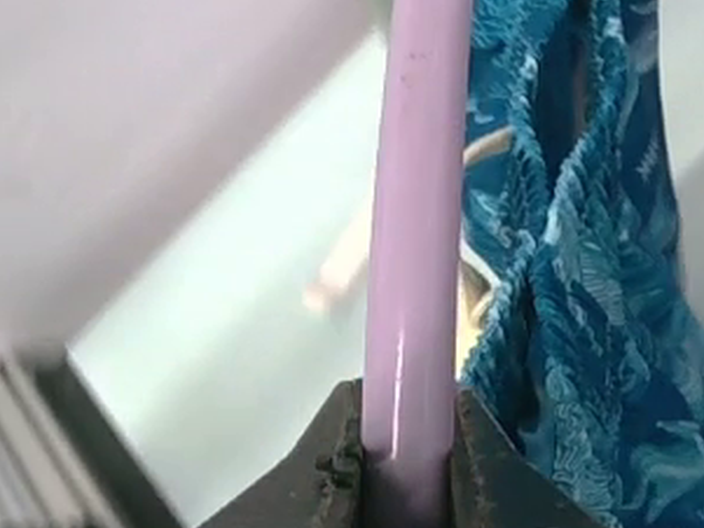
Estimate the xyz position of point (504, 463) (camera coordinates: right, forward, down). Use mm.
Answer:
(18, 104, 23)

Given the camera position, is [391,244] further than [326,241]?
No

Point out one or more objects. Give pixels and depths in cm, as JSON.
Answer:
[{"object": "shorts", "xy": [592, 202], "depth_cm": 19.3}]

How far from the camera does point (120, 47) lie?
755mm

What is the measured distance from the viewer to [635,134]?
0.210 meters

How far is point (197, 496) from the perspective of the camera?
2.235 ft

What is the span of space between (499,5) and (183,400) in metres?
0.567

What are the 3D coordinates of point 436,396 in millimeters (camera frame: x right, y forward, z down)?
(11, 113, 16)

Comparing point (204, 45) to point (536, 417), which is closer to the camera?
point (536, 417)

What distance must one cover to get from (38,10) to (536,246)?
1.997ft

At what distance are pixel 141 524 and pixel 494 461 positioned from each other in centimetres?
64.4

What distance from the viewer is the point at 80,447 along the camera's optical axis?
76.4 centimetres

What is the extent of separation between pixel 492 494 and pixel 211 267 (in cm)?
70.5

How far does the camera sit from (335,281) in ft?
2.259

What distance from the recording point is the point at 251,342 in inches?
28.61

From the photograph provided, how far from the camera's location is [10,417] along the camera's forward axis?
2.661 ft

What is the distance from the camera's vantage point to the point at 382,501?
109 mm
